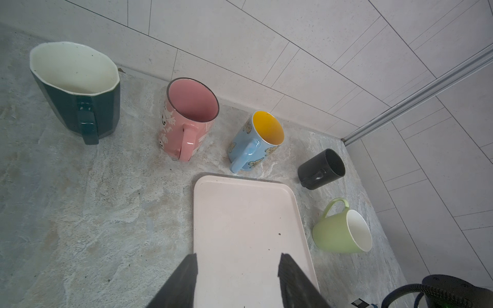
### Would the light green mug appear on the right or left if this photo were shown unmirrored?
Options: left | right
right

### Which side edge of the image is the light green mug not close to, right or left?
Options: left | right
left

### When the black cup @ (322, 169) is dragged toward the photo's centre, which side of it trails, left or right?
Options: right | left
right

### Suppose the lens faces south horizontally: is the black cup more to the west or east of the image centre?
Options: west | east
west

